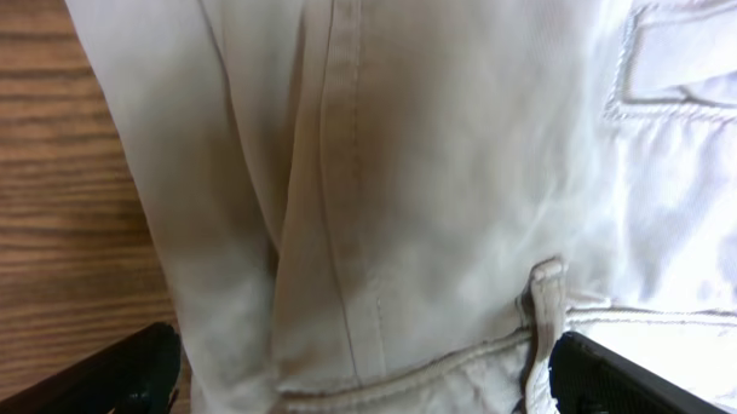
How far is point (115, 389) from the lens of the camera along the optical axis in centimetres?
7.2

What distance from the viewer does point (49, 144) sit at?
109 millimetres

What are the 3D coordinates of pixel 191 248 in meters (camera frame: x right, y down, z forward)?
(-0.048, 0.011, 0.106)

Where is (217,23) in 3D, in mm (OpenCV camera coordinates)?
(-37, -45, 97)

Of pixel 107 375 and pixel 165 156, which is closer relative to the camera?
pixel 107 375

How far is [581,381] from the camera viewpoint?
83 millimetres

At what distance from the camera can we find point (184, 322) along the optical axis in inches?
4.24

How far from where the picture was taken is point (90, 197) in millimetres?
114

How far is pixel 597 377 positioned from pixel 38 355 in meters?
0.160

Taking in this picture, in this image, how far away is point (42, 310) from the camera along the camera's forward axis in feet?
0.399

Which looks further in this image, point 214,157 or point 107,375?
point 214,157

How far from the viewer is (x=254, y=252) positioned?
0.109 m

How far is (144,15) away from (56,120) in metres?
0.040

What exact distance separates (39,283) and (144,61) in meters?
0.077

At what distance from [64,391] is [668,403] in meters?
0.095

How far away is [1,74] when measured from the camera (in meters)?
0.104

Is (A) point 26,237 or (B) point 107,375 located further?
(A) point 26,237

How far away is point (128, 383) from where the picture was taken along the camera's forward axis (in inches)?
3.01

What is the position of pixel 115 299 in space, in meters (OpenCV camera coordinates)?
(-0.080, 0.029, 0.123)

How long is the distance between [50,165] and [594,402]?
150 mm
